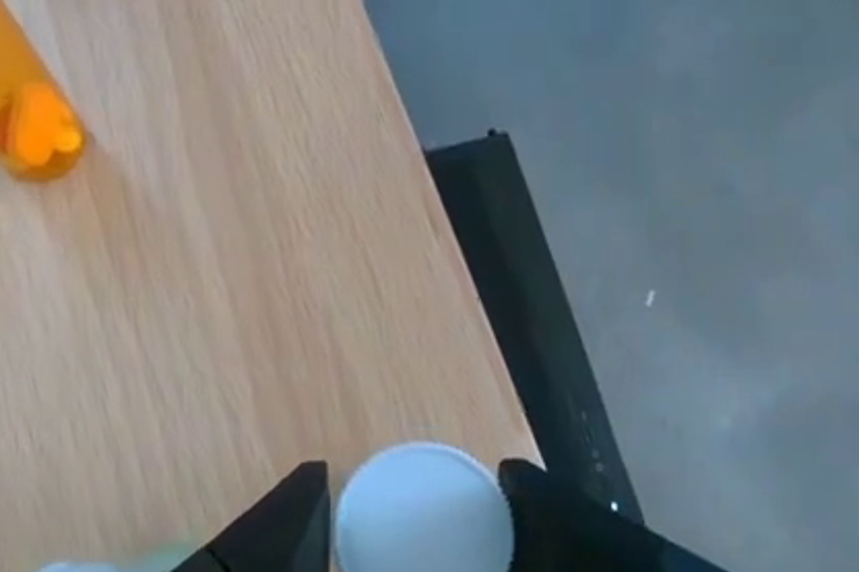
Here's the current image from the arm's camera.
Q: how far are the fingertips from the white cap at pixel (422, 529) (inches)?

0.6 in

